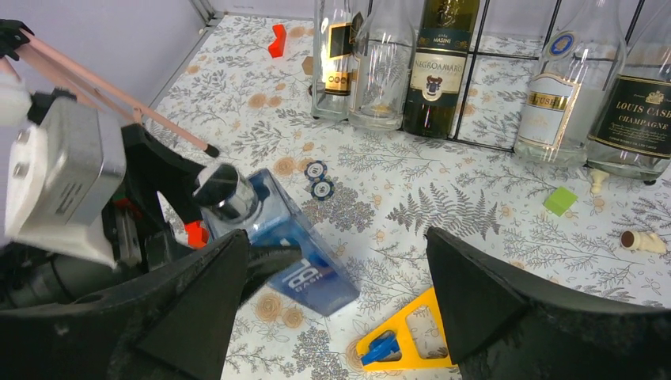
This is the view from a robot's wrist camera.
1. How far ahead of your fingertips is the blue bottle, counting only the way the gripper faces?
about 59 millimeters
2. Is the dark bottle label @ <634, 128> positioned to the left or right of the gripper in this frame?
right
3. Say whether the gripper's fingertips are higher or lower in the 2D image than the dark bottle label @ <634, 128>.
lower
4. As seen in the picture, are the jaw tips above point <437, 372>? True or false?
true
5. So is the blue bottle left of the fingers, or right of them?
left
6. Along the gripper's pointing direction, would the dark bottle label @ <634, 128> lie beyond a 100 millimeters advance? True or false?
true
